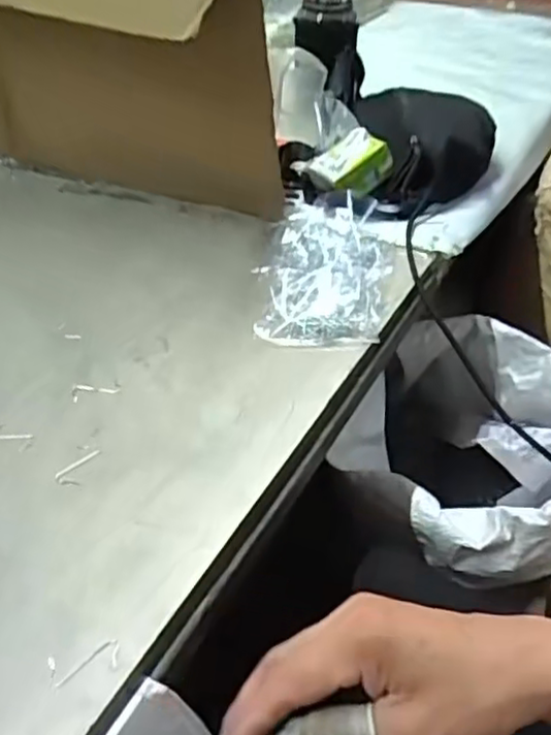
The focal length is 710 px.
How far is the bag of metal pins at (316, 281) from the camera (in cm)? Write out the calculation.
Opposite edges: (347, 196), (347, 346)
Real size ≈ 13.2 cm
Size in the image = 346 - 196 = 150 px
Distance from the camera = focal length * real size / size in the image = 710 * 13.2 / 150 = 62.5 cm
